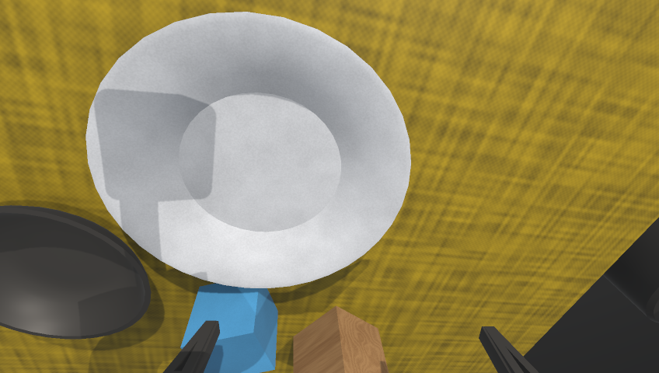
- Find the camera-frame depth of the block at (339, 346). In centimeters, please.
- Estimated at 20.0 centimeters.
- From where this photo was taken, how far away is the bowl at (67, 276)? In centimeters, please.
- Roughly 17.9 centimeters.
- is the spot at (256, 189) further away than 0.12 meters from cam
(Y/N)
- Y.
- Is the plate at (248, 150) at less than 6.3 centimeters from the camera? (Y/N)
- N.
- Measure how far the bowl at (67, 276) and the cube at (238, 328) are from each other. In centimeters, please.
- Just about 10.5 centimeters.
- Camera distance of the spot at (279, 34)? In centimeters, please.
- Roughly 11.1 centimeters from the viewpoint.
